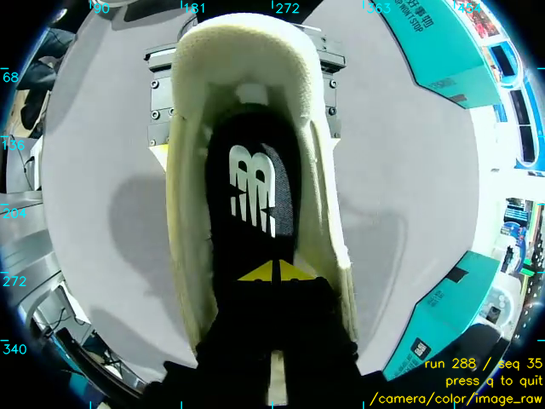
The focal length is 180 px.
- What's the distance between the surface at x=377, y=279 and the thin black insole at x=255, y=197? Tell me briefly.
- Just about 0.201 m.
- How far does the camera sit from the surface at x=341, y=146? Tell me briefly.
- Around 0.163 m.
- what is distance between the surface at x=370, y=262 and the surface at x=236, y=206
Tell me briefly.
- Close to 0.174 m.
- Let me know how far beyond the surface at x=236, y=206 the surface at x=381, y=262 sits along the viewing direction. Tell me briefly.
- Around 0.078 m, I think.
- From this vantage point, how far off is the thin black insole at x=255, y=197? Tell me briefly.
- Depth: 0.112 m.
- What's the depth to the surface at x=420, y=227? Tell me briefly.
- Roughly 0.200 m from the viewpoint.
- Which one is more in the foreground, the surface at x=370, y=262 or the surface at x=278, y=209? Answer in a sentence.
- The surface at x=278, y=209 is nearer.
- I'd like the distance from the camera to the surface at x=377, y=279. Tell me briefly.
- Maybe 0.193 m.
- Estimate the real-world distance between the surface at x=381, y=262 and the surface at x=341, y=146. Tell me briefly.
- About 0.152 m, straight-line.
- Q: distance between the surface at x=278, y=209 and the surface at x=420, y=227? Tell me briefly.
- roughly 0.231 m
